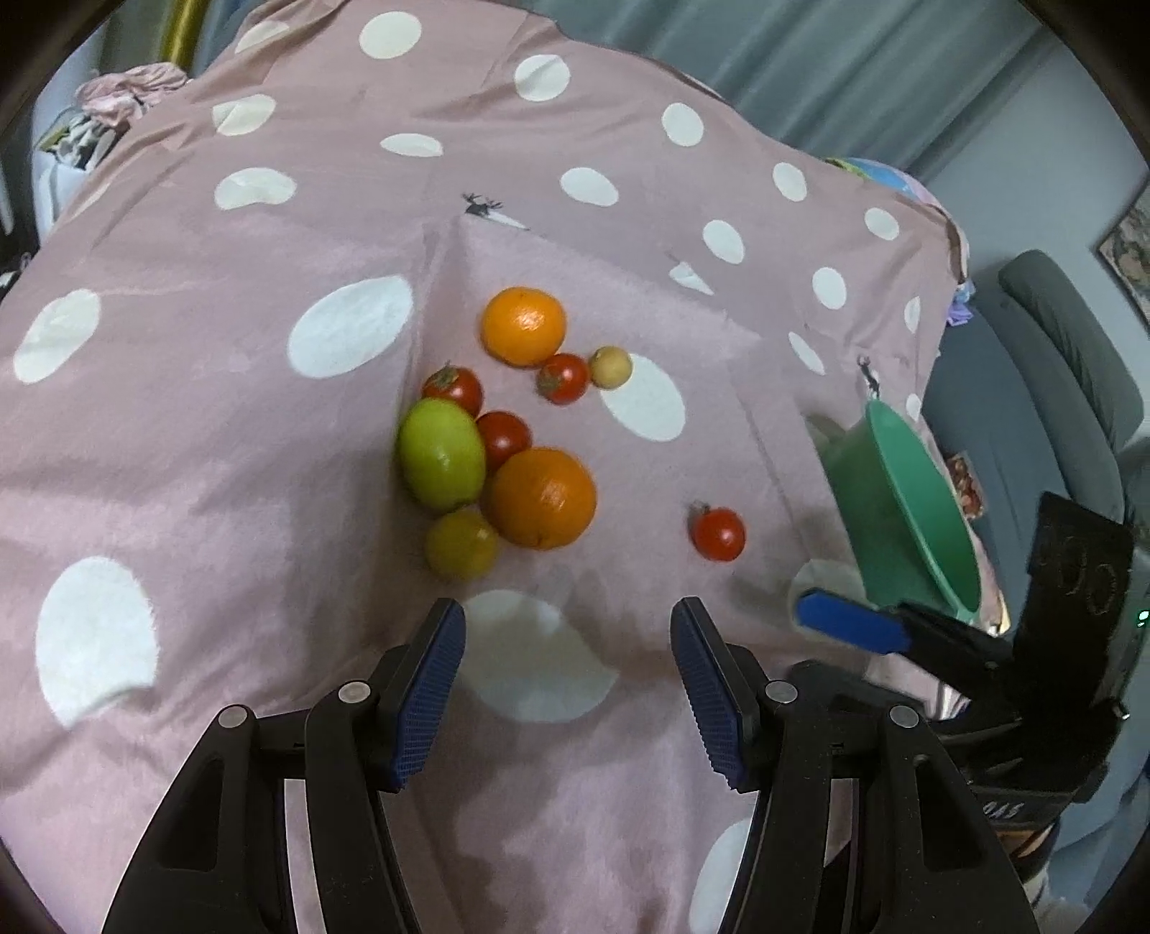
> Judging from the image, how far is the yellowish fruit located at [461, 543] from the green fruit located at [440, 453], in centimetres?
3.4 centimeters
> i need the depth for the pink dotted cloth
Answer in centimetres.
14.8 centimeters
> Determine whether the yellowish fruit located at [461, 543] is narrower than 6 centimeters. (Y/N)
Y
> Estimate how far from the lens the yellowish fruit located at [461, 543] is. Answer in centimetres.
15.7 centimeters
